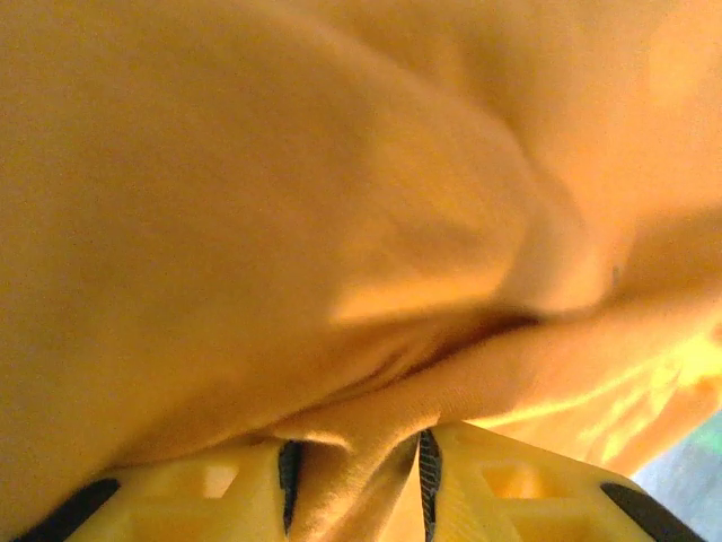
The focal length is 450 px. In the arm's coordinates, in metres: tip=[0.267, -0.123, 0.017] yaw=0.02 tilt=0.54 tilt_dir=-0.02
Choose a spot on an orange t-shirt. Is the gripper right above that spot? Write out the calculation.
Orange t-shirt: pixel (283, 203)
Spot straight below the gripper: (357, 436)
Gap right in the image: about -0.012 m
Gap up in the image: about 0.053 m
Image right, in the arm's axes = (cos(yaw), sin(yaw)) = (cos(0.02), sin(0.02)) = (1.000, 0.020)
Image up, in the arm's axes = (-sin(yaw), cos(yaw)) = (-0.020, 1.000)
Move = gap right * image right + gap up * image up = -0.012 * (1.000, 0.020) + 0.053 * (-0.020, 1.000) = (-0.013, 0.053) m
New position = tip + move = (0.267, -0.123) + (-0.013, 0.053) = (0.254, -0.070) m
Length of the move = sqrt((-0.013)^2 + 0.053^2) = 0.055 m
Lined up (within 0.02 m)? 0.055 >= 0.02, so no
